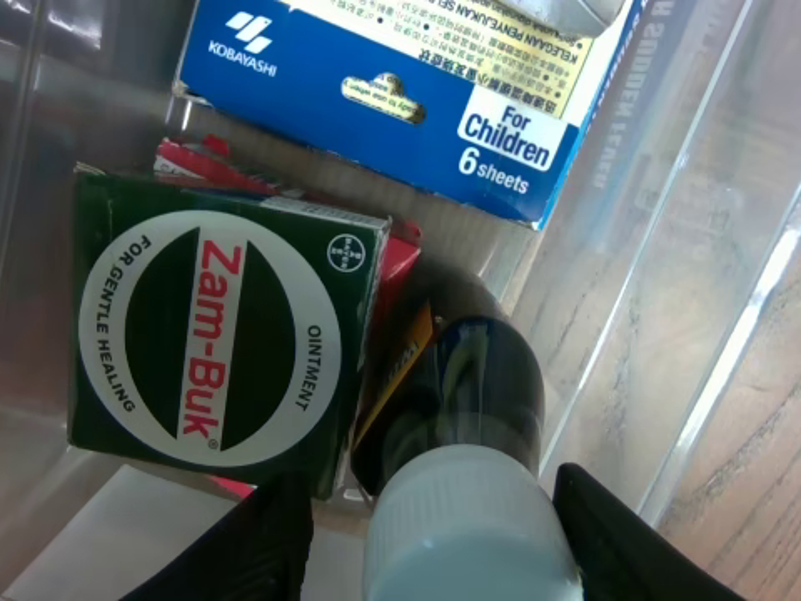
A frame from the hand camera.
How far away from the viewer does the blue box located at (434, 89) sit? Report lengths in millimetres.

About 134 mm

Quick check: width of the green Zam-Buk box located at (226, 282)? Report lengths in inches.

About 2.4 in

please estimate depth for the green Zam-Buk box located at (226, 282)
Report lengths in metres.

About 0.108 m

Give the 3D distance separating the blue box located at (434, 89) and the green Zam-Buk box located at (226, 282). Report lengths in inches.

About 2.8 in

